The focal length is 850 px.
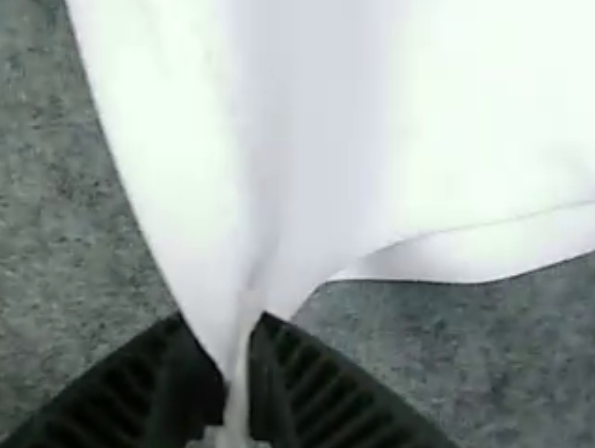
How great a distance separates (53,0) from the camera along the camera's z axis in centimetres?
15.3

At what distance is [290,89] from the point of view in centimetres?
14.6

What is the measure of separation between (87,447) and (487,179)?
0.294 feet

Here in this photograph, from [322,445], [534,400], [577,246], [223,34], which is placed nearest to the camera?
[322,445]

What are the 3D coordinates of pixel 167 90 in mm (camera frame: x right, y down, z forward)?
(-22, -22, 142)

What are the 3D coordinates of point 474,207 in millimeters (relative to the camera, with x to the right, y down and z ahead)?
(33, -3, 159)

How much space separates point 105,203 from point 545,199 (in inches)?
3.37

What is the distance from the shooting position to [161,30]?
14.0cm

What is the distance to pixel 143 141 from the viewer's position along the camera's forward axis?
0.144 meters

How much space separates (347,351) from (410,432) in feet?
0.272

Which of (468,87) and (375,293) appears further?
(375,293)

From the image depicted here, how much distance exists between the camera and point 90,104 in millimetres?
161

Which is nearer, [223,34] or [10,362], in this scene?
[223,34]

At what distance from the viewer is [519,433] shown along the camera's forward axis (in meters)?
0.198

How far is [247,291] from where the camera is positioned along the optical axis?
0.145 metres

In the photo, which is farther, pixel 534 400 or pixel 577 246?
pixel 534 400

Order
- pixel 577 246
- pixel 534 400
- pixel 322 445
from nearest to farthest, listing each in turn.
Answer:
pixel 322 445 → pixel 577 246 → pixel 534 400

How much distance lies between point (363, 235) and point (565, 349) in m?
0.061

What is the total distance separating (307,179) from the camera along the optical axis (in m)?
0.150

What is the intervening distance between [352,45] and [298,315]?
0.205 ft

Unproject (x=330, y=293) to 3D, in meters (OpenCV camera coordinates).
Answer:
(0.007, 0.015, 0.180)

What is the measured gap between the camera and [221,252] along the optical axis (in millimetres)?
145

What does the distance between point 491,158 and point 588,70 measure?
2.2cm
